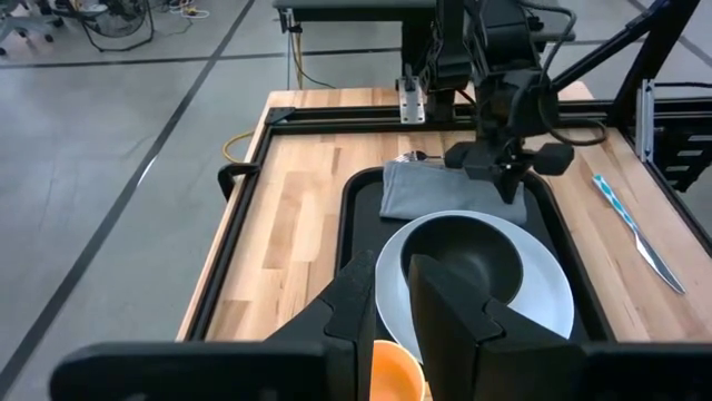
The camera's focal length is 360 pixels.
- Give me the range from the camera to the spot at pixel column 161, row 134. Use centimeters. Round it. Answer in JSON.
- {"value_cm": 229}
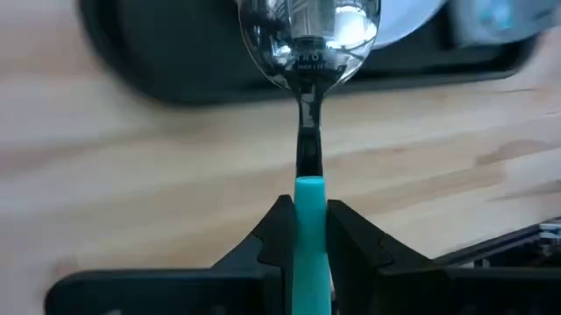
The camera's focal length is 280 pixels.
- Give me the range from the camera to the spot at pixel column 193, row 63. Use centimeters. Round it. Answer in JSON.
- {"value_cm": 23}
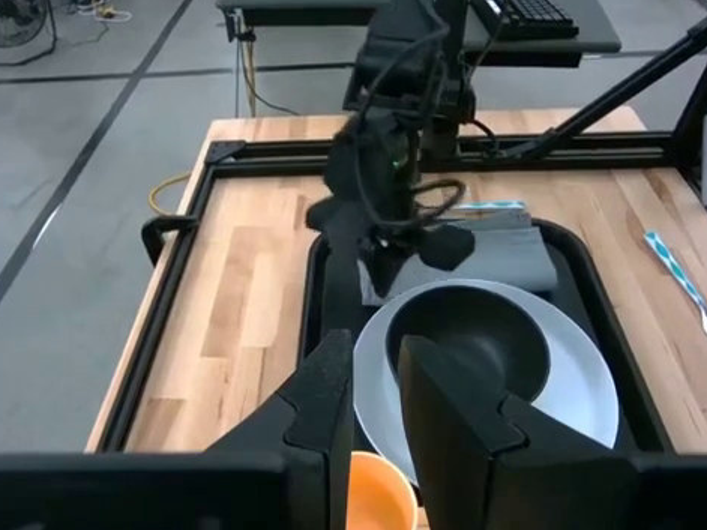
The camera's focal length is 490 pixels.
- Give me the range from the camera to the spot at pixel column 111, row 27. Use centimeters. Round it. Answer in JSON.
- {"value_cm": 347}
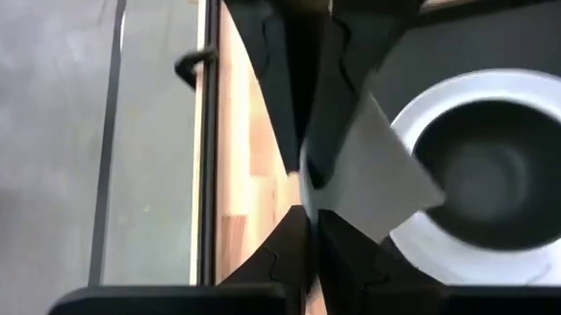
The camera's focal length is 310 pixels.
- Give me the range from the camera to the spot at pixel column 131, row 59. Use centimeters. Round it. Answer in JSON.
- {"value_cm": 181}
